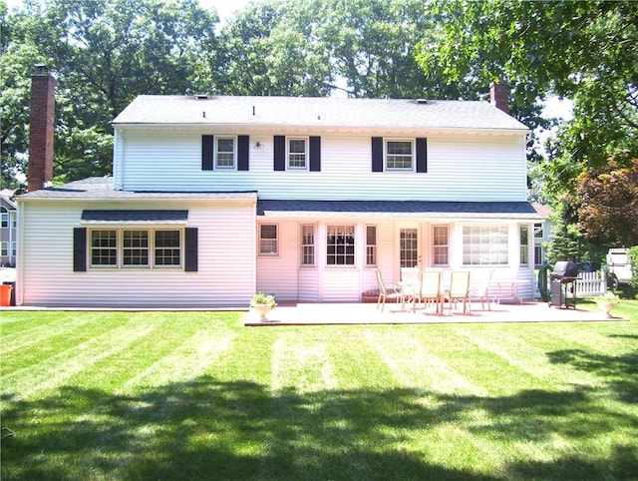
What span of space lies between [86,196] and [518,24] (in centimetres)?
1209

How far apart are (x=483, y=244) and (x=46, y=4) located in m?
32.9

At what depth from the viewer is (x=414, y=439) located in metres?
4.61

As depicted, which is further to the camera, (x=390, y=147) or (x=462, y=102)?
(x=462, y=102)

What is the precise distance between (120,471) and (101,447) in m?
0.56

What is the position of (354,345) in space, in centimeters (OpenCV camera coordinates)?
(60, 179, 895)

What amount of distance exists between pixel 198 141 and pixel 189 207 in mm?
3191

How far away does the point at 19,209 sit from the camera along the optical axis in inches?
581

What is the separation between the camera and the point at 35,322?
453 inches

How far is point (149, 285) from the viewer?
592 inches

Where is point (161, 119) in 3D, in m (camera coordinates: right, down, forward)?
(-5.19, -4.01, 17.34)

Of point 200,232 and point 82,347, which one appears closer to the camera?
point 82,347

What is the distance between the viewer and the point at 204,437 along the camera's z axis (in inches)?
183

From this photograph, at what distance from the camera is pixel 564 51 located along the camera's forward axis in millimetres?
7770

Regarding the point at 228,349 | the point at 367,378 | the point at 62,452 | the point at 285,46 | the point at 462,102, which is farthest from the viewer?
the point at 285,46

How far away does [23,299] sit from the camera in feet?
48.6

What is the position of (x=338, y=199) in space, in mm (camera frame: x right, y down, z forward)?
(641, -1364, 17281)

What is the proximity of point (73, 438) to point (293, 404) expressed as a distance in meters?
2.16

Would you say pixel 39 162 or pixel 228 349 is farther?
pixel 39 162

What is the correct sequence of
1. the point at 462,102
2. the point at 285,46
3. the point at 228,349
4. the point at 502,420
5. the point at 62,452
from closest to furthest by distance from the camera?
the point at 62,452 → the point at 502,420 → the point at 228,349 → the point at 462,102 → the point at 285,46

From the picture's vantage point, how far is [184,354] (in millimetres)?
8234

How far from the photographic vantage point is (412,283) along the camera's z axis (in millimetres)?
12836

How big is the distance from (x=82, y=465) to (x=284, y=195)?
1353cm
